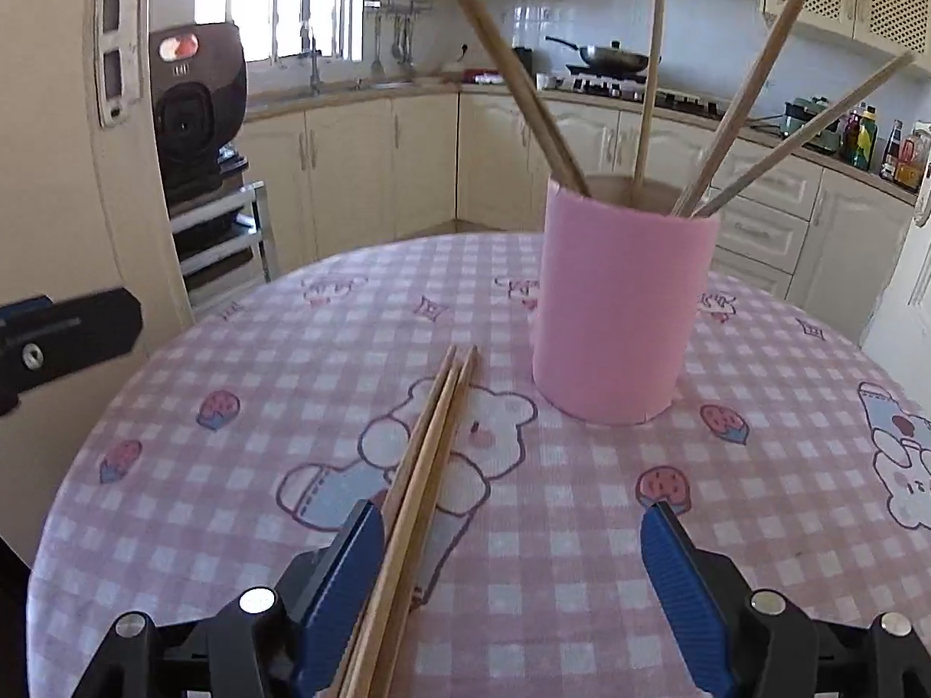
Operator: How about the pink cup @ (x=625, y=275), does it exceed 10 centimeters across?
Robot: Nope
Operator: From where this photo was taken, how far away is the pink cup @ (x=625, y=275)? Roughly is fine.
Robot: 7 inches
